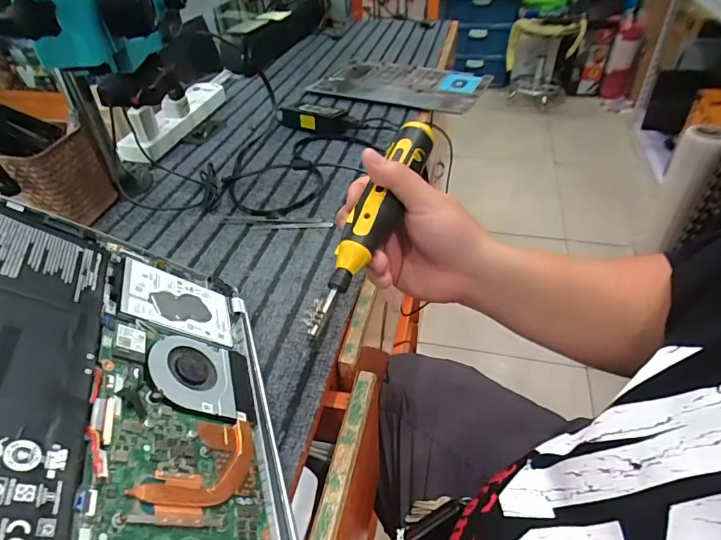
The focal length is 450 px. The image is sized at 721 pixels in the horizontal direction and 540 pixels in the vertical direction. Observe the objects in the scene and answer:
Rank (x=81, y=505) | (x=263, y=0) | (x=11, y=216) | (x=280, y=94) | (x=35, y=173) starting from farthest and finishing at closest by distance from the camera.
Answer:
(x=263, y=0)
(x=280, y=94)
(x=35, y=173)
(x=11, y=216)
(x=81, y=505)

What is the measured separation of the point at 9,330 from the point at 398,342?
0.826 m

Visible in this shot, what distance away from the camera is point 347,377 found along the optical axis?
41.8 centimetres

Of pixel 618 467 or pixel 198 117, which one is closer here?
pixel 618 467

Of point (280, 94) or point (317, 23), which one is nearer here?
point (280, 94)

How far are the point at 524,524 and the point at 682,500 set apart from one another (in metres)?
0.119

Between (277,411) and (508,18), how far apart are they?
2225 mm

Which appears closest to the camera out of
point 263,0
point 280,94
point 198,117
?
point 198,117

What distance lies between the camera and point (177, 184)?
63.1 cm

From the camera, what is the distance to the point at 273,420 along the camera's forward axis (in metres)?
0.366

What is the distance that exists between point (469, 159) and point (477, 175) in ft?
0.249

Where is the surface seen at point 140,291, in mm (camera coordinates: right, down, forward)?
(-181, 18, 371)

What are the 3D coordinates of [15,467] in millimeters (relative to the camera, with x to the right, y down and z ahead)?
(-167, 95, 217)

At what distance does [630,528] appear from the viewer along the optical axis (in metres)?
0.270

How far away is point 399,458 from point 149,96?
1.737 ft

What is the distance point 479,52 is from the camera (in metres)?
2.239

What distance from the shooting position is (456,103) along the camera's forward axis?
83.0cm

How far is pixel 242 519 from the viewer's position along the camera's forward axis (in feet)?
0.942

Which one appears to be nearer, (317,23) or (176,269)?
(176,269)

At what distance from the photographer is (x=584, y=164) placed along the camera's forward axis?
2048 mm

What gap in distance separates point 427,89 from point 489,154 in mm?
1107

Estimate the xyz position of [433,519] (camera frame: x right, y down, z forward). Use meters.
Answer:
(0.074, 0.254, 0.457)

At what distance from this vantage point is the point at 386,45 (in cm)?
144.3
